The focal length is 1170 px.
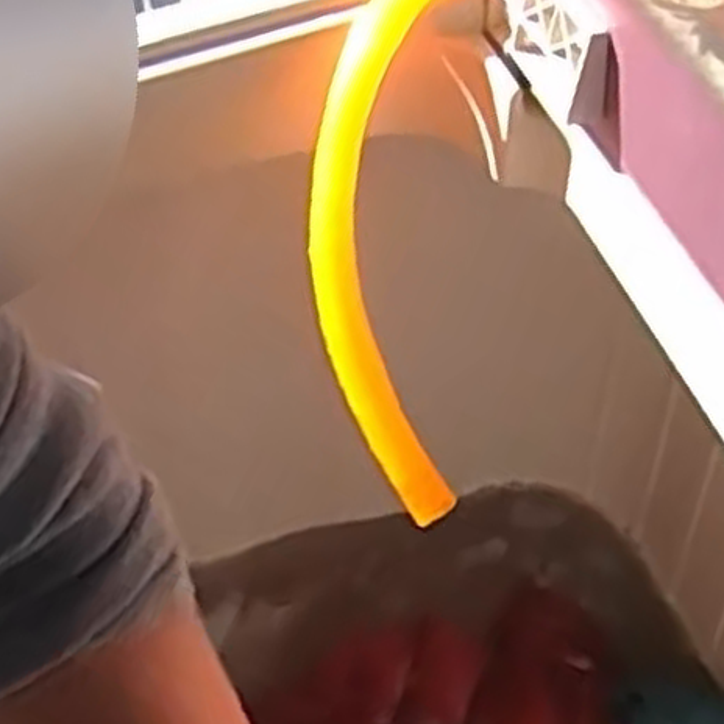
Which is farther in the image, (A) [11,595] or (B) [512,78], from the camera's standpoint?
(B) [512,78]

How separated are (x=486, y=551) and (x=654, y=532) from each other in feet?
0.407

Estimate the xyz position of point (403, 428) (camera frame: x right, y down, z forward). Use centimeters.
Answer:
(1.9, 2.9, 54.4)

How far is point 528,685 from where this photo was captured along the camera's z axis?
32.01 inches

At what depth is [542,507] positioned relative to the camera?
0.893 metres

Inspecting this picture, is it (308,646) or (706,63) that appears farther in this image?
(308,646)

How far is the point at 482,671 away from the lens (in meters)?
0.818

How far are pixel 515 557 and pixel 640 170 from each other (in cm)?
44.0

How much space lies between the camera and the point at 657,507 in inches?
33.88

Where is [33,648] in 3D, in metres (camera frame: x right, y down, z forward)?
(-0.097, 0.083, 0.363)

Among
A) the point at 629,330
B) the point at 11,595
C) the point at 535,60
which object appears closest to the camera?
the point at 11,595

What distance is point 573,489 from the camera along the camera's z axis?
0.893 m

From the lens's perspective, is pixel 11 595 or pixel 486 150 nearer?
pixel 11 595

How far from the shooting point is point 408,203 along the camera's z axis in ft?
2.695

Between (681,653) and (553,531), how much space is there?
4.72 inches

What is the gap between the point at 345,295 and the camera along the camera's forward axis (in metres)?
0.544

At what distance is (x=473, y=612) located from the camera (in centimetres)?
84.4

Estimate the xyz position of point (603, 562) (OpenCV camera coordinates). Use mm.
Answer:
(175, 143, 868)

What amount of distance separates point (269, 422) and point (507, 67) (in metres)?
0.530

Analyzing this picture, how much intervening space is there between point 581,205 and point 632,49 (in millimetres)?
102

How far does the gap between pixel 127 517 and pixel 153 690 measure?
2.32 inches

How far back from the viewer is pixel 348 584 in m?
0.855

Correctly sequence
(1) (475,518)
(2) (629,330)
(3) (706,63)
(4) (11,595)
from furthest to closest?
(1) (475,518) > (2) (629,330) > (3) (706,63) > (4) (11,595)
